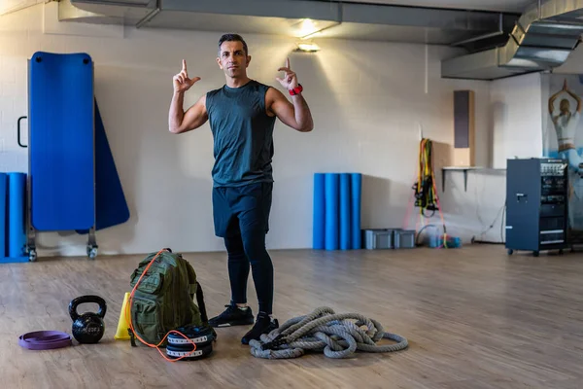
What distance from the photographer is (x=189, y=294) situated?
3.97m

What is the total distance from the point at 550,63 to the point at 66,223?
19.0ft

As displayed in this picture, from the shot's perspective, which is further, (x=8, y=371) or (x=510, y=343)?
(x=510, y=343)

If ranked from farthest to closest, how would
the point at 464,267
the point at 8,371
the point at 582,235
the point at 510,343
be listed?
the point at 582,235 > the point at 464,267 > the point at 510,343 > the point at 8,371

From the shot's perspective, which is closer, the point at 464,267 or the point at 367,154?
the point at 464,267

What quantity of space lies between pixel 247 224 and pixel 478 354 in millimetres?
1352

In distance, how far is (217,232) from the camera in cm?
412

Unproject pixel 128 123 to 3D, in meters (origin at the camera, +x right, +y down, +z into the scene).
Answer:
(-1.84, -0.80, 8.34)

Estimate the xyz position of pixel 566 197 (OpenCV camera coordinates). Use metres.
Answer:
(3.22, 0.04, 8.62)

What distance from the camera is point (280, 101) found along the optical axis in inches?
152

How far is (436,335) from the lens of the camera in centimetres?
413

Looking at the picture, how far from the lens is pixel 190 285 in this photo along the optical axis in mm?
4000

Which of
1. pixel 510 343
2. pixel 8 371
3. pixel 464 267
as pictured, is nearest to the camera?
pixel 8 371

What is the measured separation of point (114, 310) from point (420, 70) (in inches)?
241

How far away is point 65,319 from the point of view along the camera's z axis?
4.57m

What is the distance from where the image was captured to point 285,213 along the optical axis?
9070 millimetres

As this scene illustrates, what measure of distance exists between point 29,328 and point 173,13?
425cm

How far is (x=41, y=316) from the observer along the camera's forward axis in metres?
4.68

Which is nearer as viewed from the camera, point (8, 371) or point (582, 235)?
point (8, 371)

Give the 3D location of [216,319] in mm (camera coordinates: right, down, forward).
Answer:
(-441, 731, 4312)

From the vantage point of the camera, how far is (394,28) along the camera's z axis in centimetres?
861

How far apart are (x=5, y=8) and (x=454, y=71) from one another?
546 cm

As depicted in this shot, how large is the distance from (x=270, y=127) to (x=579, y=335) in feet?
6.88
